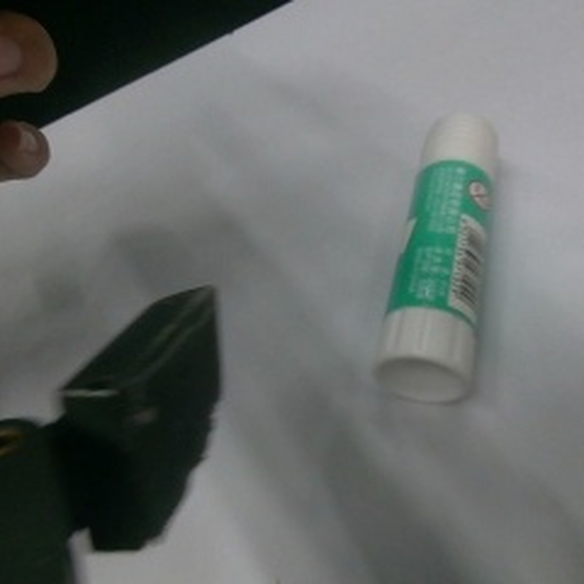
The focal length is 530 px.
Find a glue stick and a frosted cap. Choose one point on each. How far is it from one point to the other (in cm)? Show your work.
Glue stick: at (427, 344), depth ≈ 12.9 cm
Frosted cap: at (463, 137), depth ≈ 17.3 cm
Gap in the image plane ≈ 6.6 cm
Depth gap = 17.3 - 12.9 = 4.4 cm
Distance = √(gap in the image plane² + depth gap²) = √(6.6² + 4.4²) = 7.9 cm
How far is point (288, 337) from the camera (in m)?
0.17
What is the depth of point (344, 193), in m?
0.20
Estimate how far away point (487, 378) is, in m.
0.15
